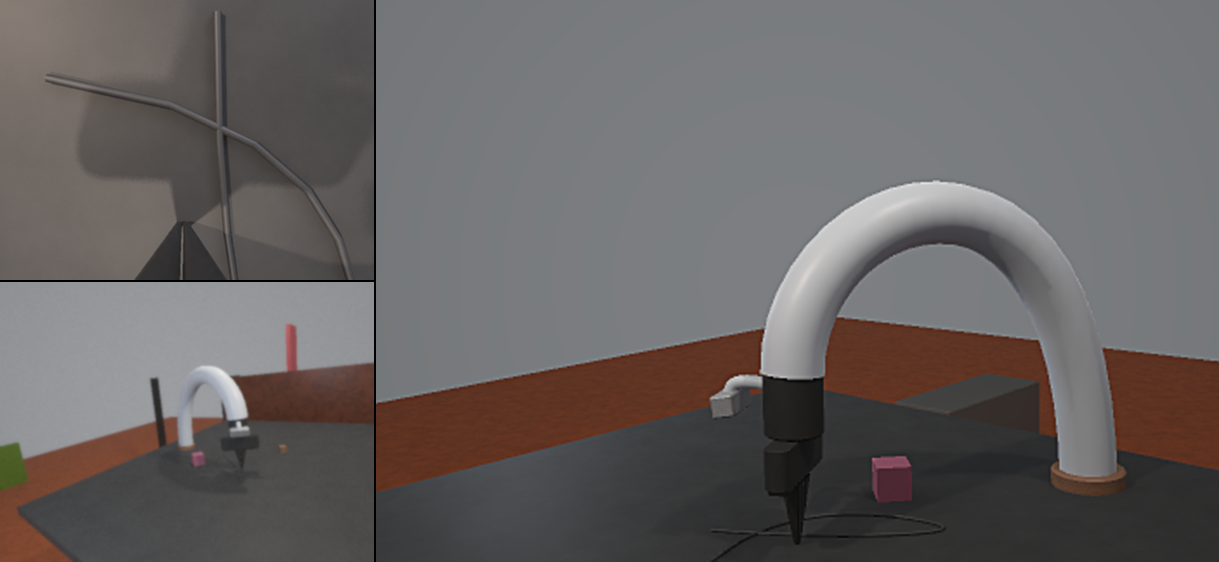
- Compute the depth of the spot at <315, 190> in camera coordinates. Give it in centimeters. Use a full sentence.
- The camera is separated from the spot at <315, 190> by 14.7 centimeters.
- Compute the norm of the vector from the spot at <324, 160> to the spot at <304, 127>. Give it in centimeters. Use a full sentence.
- The direct distance between the spot at <324, 160> and the spot at <304, 127> works out to 2.1 centimeters.
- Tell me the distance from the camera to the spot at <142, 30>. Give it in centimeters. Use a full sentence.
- The distance between the lens and the spot at <142, 30> is 13.7 centimeters.
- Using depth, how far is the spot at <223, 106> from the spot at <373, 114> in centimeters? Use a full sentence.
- Measured point to point, the spot at <223, 106> and the spot at <373, 114> are 7.6 centimeters apart.
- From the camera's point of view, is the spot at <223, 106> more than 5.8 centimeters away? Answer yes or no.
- Yes
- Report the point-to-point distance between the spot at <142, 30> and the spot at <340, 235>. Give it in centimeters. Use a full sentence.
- Measured in 3D, the distance from the spot at <142, 30> to the spot at <340, 235> is 14.6 centimeters.
